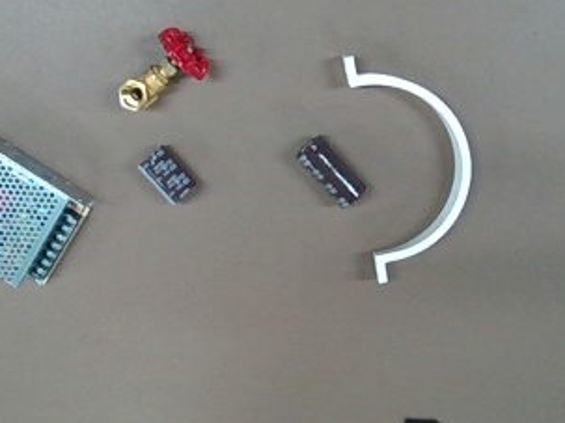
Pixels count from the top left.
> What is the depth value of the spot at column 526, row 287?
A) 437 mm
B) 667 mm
B
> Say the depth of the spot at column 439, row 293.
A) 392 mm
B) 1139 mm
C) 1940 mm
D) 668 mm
D
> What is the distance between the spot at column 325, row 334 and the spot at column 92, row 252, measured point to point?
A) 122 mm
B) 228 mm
B
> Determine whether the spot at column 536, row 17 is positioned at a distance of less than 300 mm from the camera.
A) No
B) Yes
A
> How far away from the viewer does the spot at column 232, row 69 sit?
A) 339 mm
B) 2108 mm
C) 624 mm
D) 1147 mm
C
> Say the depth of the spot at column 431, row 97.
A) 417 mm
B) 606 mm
B
